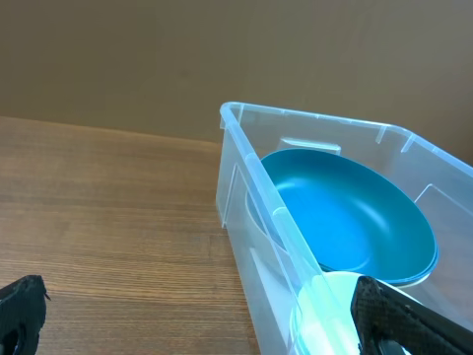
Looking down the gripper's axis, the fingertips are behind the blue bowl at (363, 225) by 10.2 inches.
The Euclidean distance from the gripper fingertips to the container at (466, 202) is 15.0 inches.
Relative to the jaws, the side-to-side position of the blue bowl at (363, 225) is 7.9 inches right.
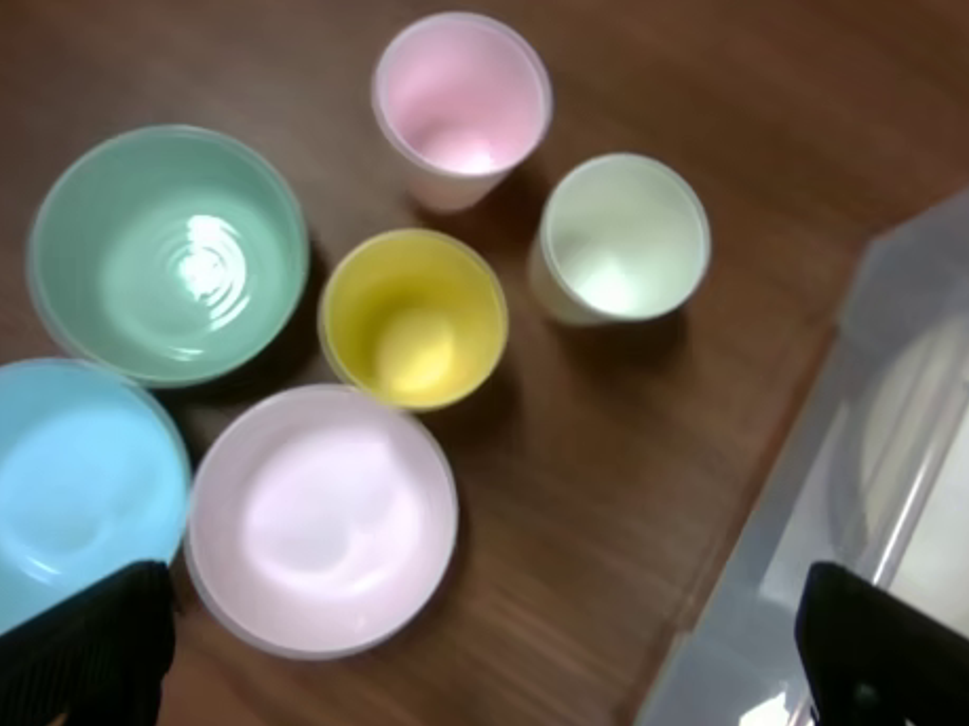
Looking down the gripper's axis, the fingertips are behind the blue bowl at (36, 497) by 7.7 inches.
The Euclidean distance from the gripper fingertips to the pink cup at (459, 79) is 12.2 inches.
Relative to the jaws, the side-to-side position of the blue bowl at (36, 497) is 8.7 inches left.
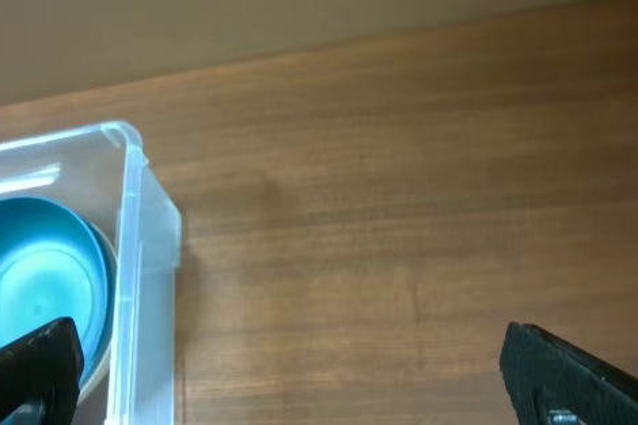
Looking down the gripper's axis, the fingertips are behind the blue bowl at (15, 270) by 11.0 inches.
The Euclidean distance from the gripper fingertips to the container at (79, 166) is 13.9 inches.
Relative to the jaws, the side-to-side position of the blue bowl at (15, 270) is 11.2 inches left.
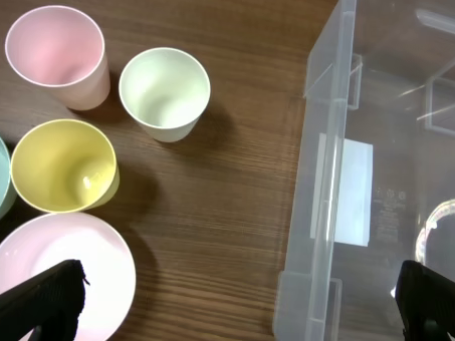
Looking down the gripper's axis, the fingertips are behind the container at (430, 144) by 12.3 inches.
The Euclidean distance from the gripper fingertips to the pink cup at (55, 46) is 12.8 inches.
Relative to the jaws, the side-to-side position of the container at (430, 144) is 9.5 inches right.
